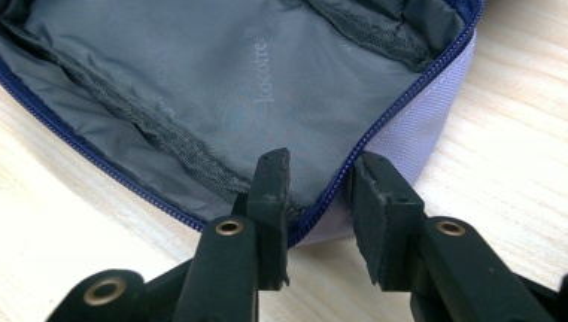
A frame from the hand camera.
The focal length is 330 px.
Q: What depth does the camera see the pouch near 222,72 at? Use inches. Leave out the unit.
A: 6.3
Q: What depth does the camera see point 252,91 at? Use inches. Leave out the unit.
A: 6.0
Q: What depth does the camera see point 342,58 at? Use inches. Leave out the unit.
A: 6.0
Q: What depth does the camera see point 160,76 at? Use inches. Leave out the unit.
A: 6.5
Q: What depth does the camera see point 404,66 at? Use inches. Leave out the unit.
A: 5.7
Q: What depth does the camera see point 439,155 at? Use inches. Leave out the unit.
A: 5.2
